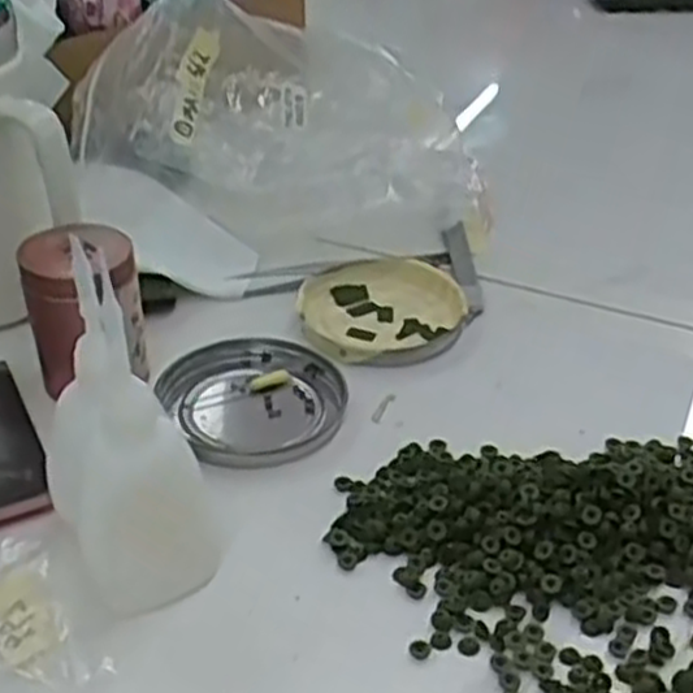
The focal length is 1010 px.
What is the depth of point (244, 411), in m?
0.427
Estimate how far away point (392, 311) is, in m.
0.480
